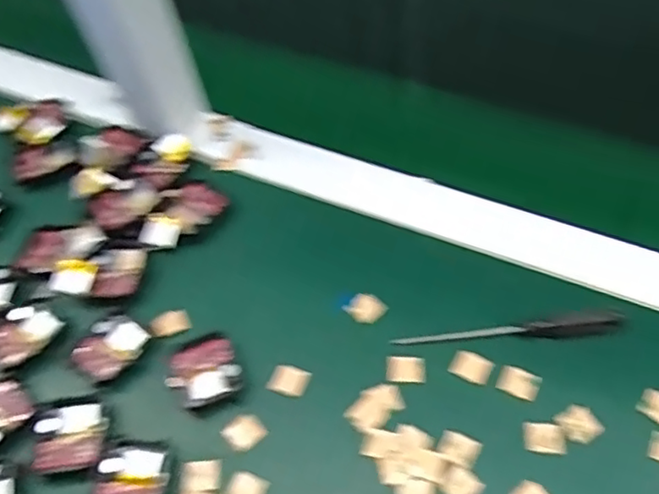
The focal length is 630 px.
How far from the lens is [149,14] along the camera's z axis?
0.417 meters

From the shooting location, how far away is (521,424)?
34.1 cm

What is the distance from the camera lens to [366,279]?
15.92 inches

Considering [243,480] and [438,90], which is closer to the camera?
[243,480]

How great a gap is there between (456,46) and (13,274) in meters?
0.675

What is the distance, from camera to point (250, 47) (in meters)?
0.829

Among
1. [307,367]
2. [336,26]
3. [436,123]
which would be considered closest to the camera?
[307,367]

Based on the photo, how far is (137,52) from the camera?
429 millimetres

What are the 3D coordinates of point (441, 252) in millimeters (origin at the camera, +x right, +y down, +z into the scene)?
(75, 4, 416)

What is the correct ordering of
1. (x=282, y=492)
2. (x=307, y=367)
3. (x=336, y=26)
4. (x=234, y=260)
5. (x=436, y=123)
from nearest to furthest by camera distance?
(x=282, y=492), (x=307, y=367), (x=234, y=260), (x=336, y=26), (x=436, y=123)

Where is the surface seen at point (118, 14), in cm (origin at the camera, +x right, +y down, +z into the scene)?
(-13.3, -14.7, 40.7)

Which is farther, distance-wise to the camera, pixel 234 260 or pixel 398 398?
pixel 234 260

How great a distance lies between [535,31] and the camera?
34.37 inches

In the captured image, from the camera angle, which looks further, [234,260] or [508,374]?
[234,260]

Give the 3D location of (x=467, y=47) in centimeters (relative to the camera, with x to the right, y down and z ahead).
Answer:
(19.8, -28.6, 88.7)

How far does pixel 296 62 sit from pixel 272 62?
0.033 metres

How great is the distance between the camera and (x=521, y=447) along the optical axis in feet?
1.096

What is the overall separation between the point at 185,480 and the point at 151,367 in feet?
0.226

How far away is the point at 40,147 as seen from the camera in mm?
487

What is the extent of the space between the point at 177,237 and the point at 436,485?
22.9 centimetres

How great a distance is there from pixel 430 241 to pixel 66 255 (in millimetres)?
240

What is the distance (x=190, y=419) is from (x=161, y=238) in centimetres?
12.7

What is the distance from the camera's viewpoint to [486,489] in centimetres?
32.4
